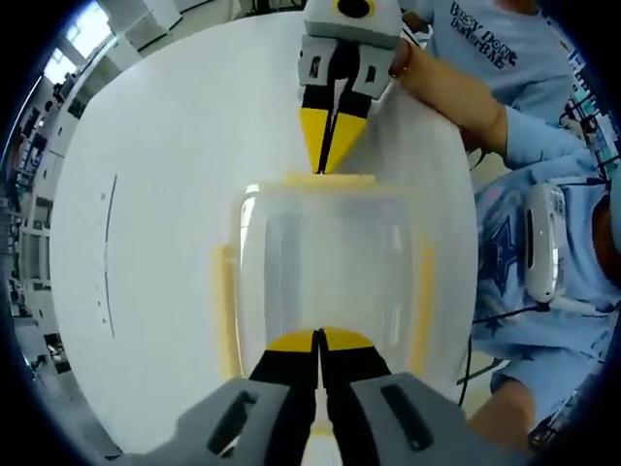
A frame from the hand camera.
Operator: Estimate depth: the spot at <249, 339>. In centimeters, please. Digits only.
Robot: 19
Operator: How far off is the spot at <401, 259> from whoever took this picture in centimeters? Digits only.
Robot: 20
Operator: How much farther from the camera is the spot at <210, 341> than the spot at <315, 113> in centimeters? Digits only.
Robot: 6
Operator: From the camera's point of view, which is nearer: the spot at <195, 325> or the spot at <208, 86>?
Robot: spot at <195, 325>
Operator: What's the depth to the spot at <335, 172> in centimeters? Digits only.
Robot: 21
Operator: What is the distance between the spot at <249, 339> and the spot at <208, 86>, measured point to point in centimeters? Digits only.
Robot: 37
